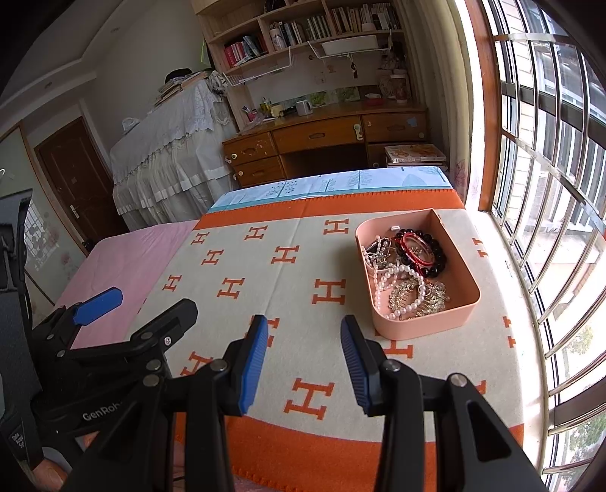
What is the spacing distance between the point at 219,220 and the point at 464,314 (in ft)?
1.91

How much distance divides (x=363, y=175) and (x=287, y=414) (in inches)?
21.36

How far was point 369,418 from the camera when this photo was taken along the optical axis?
0.624 ft

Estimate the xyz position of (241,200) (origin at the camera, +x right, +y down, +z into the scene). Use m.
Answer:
(-0.183, -0.177, 0.644)

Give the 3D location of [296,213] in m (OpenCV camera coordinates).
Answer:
(-0.016, -0.103, 0.498)

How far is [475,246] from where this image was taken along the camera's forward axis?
29.6cm

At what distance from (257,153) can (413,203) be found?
1103 millimetres

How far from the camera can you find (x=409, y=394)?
0.197 ft

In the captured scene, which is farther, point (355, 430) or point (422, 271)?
point (422, 271)

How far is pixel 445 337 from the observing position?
22.4cm

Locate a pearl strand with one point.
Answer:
(398, 274)

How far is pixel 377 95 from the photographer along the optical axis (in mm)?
1147

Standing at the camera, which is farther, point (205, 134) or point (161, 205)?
point (161, 205)

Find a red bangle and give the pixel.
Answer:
[418, 246]

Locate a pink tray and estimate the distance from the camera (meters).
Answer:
(464,279), 0.235 meters

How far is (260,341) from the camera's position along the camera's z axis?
0.332ft

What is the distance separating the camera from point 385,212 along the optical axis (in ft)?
1.38

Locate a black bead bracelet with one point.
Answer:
[435,260]

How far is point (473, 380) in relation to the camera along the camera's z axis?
175 mm

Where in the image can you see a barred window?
[548,189]

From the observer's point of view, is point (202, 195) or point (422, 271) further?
point (202, 195)
